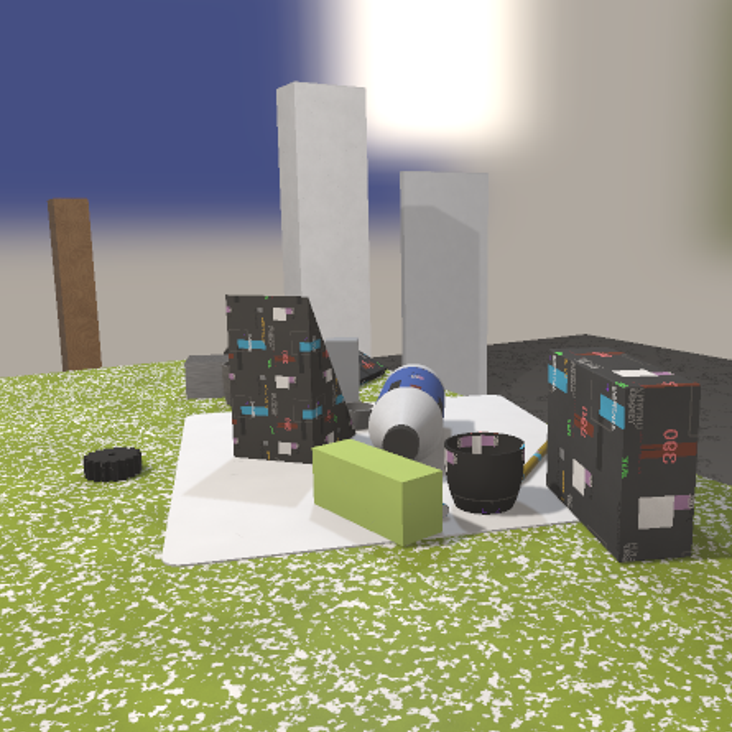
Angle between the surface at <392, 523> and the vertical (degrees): 0
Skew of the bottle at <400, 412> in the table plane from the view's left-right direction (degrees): 83
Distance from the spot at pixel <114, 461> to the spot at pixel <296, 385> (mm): 164
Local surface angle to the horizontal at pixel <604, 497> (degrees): 90
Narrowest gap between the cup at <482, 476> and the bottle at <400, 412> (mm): 35
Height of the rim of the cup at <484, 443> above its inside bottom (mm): 45
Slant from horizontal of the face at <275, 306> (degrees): 90
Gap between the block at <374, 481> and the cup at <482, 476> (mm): 30
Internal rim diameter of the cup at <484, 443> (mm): 58
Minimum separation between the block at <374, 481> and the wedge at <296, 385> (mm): 83
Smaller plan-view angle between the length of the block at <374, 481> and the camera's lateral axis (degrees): 53
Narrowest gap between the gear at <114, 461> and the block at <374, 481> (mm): 177
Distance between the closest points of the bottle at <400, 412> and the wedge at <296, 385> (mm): 29
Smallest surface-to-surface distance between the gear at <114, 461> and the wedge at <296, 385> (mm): 80
